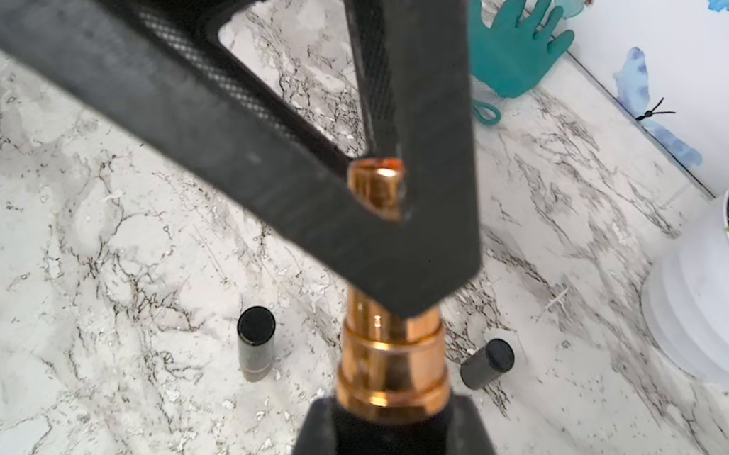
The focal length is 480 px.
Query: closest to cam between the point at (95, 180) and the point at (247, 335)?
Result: the point at (247, 335)
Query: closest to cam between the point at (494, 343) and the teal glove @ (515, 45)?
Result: the point at (494, 343)
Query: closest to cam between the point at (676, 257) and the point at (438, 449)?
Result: the point at (438, 449)
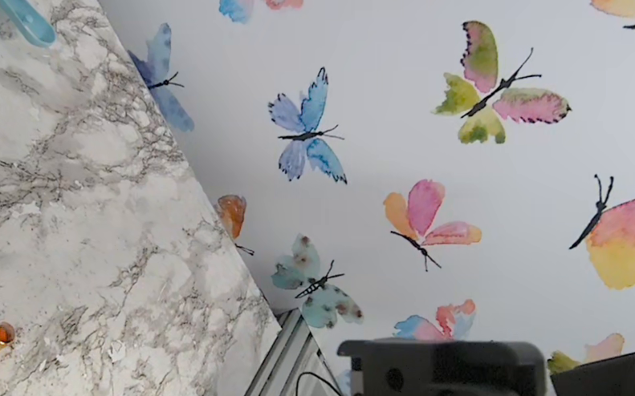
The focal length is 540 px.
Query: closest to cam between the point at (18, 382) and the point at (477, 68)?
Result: the point at (18, 382)
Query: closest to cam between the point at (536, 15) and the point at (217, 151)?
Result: the point at (536, 15)
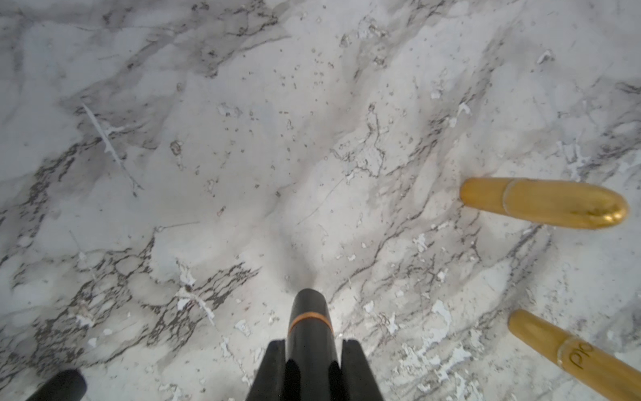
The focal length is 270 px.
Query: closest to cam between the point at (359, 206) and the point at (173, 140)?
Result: the point at (173, 140)
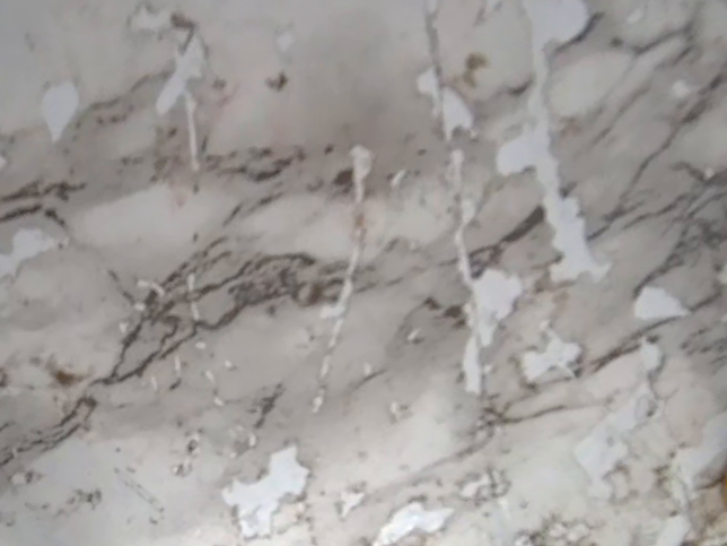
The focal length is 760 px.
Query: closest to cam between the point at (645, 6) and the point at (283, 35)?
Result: the point at (283, 35)
